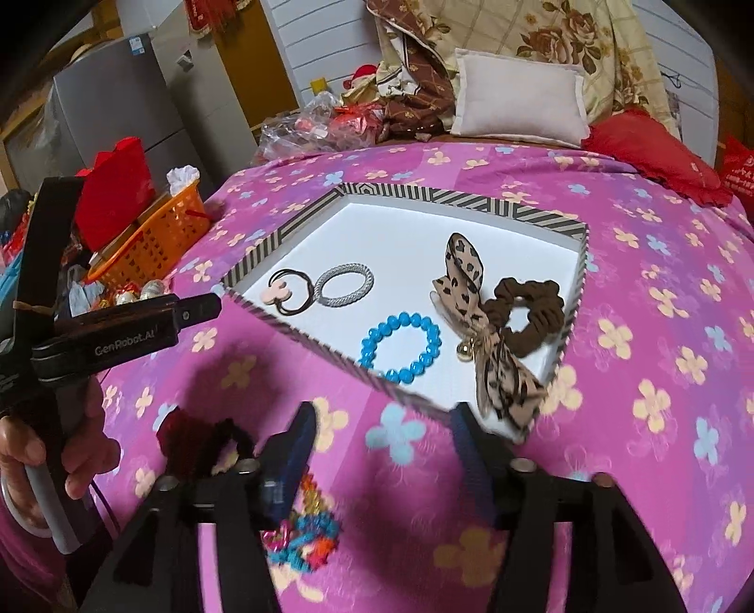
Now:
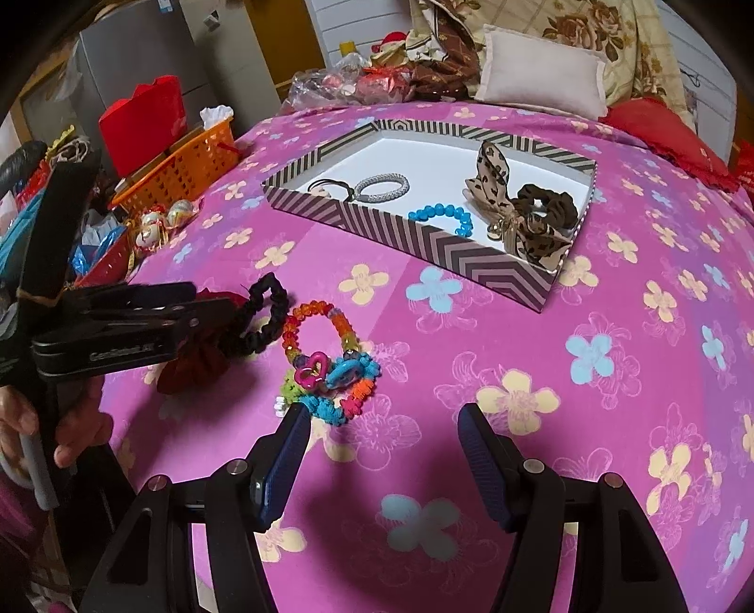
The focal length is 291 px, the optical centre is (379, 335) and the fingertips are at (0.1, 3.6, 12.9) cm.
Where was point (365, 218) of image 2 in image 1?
[320, 349]
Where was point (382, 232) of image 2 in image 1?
[340, 364]
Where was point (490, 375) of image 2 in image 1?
[448, 533]
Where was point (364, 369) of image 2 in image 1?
[326, 530]
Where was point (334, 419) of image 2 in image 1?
[303, 571]
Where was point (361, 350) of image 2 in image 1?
[322, 509]
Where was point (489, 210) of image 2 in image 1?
[460, 322]
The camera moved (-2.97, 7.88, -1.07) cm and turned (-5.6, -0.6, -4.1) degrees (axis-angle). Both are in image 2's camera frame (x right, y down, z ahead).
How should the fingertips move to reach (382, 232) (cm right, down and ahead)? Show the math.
Same point in image 1: (340, 364)
Lens distortion: small
Corrected for the turn = (340, 364) rotated by (5.6, 0.6, 4.1) degrees = (342, 333)
Disparity in y = 333 - 232 = 101 px
Pixels from centre = 333 - 335 = -2 px
Depth = (focal length · move down - pixels from centre · move ahead) / disparity = (291 · 7.88 - (-2) · (-1.07)) / 101 = (2293.08 - 2.14) / 101 = 2290.94 / 101 = 22.7 cm
Right of the camera ≈ 0.3 cm
Down from the camera ≈ -8.4 cm
Offset = (right, down, depth) - fingertips = (0.3, -8.4, 22.7) - (0.1, 3.6, 12.9) = (0.2, -12.0, 9.8) cm
Would closing now pinch that exact spot? no
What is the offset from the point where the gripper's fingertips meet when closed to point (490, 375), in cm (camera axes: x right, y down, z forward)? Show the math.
Same point in image 1: (448, 533)
Lens distortion: too large to triangulate
Estimated depth ≈ 15.5 cm
Right of the camera ≈ 6.3 cm
Down from the camera ≈ 2.3 cm
Offset = (right, down, depth) - fingertips = (6.3, 2.3, 15.5) - (0.1, 3.6, 12.9) = (6.2, -1.3, 2.6) cm
Would closing now pinch that exact spot? no
